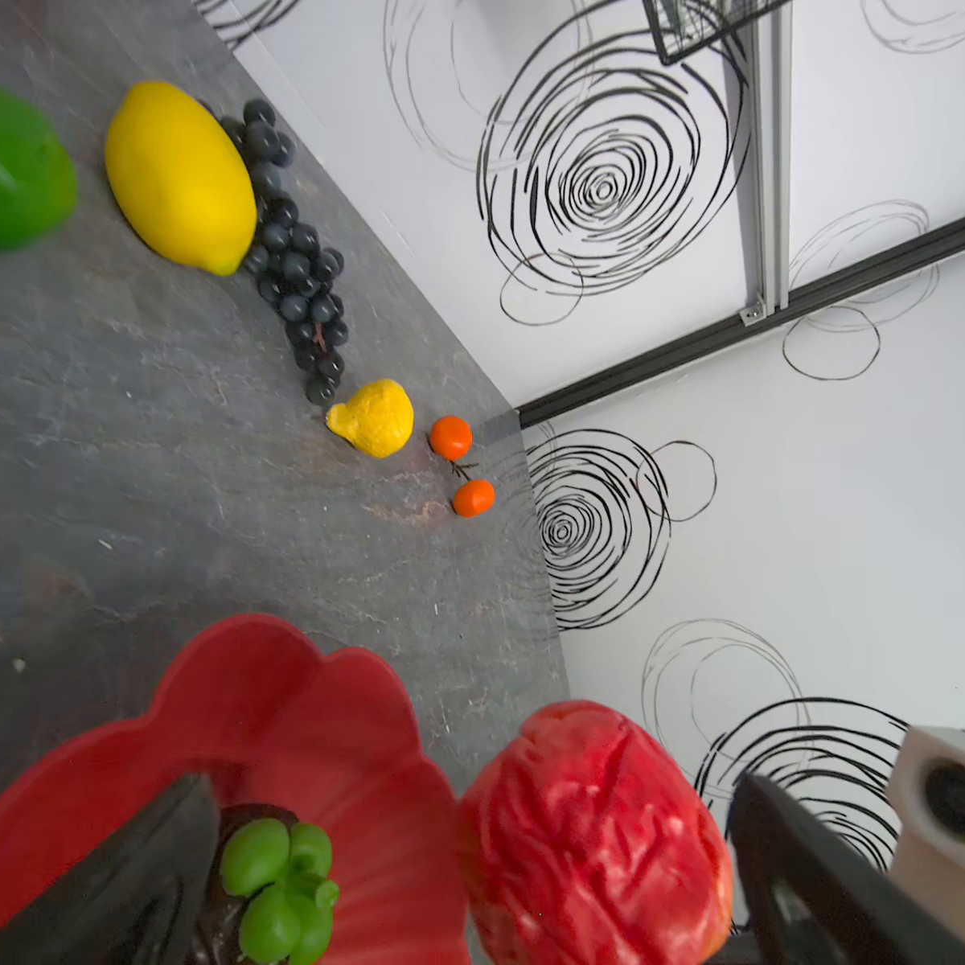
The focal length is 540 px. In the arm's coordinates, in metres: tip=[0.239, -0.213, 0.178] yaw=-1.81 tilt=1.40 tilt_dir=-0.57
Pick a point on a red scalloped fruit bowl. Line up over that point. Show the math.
Red scalloped fruit bowl: at (289, 721)
Going straight down, the gripper lands at: (15, 876)
Error right in the picture: about 0.096 m
Error up in the picture: about 0.070 m
Picture right, in the arm's axes = (cos(yaw), sin(yaw)) = (cos(-1.81), sin(-1.81)) = (-0.237, -0.972)
Picture up, in the arm's axes = (-sin(yaw), cos(yaw)) = (0.972, -0.237)
Move = error right * picture right + error up * picture up = 0.096 * (-0.237, -0.972) + 0.070 * (0.972, -0.237) = (0.045, -0.110) m
New position = tip + move = (0.239, -0.213) + (0.045, -0.110) = (0.284, -0.323) m
Distance to move = sqrt(0.045^2 + (-0.110)^2) = 0.119 m
Already lined up (within 0.02 m)? 0.119 >= 0.02, so no
